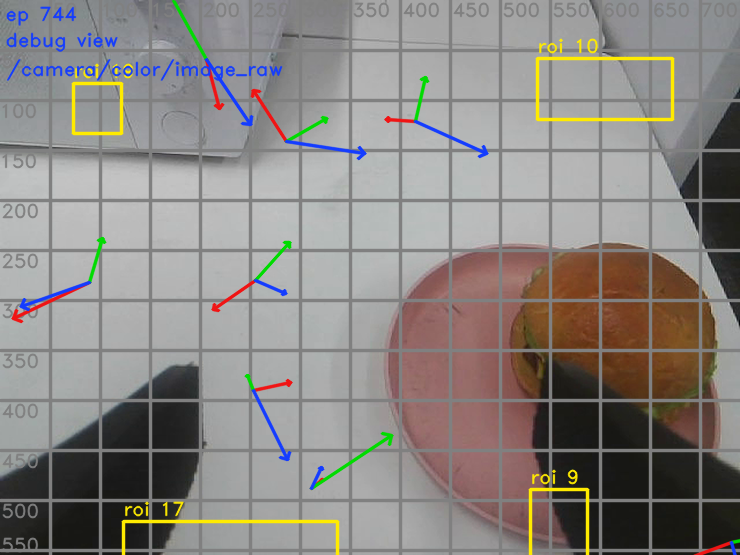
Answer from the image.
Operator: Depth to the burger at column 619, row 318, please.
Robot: It's roughly 26.6 cm from the lens.
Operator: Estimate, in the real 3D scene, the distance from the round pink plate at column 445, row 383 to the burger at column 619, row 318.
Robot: Looks like 11.4 cm.
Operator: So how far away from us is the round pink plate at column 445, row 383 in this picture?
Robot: It's roughly 35.8 cm from the lens.
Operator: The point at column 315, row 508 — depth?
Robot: Somewhere near 31.8 cm.
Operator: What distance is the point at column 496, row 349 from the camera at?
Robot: Roughly 37.2 cm.
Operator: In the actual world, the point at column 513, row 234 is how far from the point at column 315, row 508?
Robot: approx 22.1 cm
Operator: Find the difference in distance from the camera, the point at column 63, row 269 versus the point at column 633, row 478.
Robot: That's about 33.3 cm.
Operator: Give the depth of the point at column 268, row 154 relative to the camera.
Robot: Around 50.1 cm.
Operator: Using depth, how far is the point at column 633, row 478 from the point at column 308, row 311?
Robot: Close to 32.1 cm.
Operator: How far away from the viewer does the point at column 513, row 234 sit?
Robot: Estimated at 44.9 cm.
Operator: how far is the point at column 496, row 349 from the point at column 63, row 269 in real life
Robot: About 25.8 cm, straight-line.
